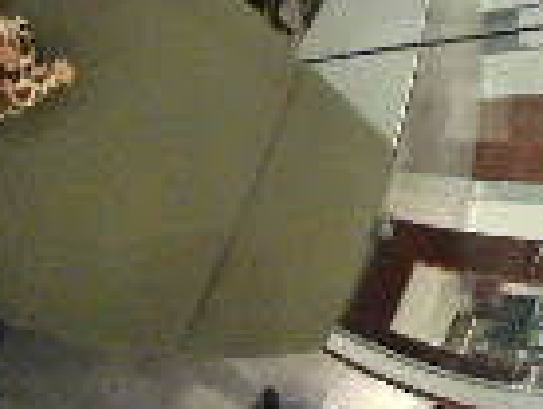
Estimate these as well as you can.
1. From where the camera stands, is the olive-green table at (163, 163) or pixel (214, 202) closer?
the olive-green table at (163, 163)
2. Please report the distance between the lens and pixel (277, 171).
approx. 683 mm
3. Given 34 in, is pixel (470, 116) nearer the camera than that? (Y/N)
N
